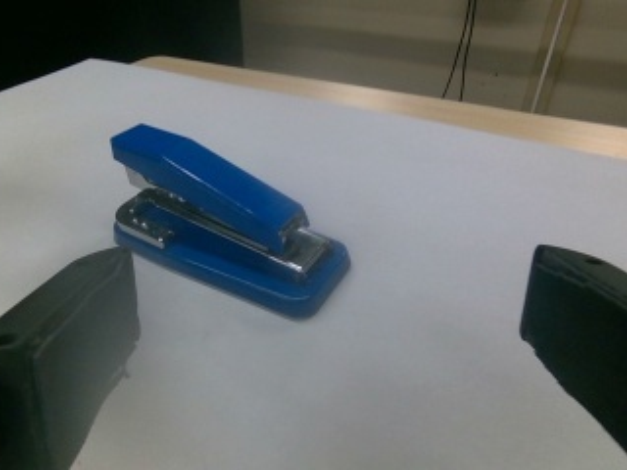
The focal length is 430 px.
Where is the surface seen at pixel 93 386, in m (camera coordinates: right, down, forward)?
(-0.038, 0.026, 0.072)

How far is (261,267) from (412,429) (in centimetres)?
9.4

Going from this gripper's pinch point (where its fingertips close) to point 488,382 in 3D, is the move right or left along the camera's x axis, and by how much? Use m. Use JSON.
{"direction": "right", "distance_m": 0.064}

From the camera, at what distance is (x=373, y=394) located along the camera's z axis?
0.16 meters

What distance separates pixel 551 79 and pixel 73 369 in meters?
1.48

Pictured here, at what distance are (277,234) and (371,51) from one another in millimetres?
1379

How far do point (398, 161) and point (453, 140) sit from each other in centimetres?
5.3

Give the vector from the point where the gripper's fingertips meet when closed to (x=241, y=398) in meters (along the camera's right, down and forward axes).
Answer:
(-0.031, 0.057, 0.051)

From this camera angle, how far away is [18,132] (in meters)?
0.37

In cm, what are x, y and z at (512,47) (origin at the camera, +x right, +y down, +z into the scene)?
(57.3, -54.0, 125.2)

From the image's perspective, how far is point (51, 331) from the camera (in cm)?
6.1

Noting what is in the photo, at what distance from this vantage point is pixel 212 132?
0.35 meters

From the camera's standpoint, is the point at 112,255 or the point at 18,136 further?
the point at 18,136

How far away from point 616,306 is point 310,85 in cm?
45.5

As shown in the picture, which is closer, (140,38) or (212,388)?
(212,388)

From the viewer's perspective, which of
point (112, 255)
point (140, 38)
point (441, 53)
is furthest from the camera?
point (441, 53)

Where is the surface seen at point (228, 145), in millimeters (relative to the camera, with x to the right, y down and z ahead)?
(-67, -69, 329)

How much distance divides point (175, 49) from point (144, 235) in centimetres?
98.2

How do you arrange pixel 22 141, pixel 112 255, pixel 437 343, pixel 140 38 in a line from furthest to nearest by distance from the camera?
pixel 140 38 > pixel 22 141 > pixel 437 343 > pixel 112 255

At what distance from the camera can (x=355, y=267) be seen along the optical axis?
21.9 centimetres

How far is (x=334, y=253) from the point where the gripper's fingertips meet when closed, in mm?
98

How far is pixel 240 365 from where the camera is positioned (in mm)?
176

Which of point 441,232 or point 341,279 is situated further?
point 441,232

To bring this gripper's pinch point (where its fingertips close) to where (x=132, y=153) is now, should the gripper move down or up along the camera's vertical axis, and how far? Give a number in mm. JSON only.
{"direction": "up", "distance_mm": 48}

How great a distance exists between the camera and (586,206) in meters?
0.25

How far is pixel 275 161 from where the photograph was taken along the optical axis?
0.31 metres

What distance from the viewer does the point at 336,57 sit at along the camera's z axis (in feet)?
4.84
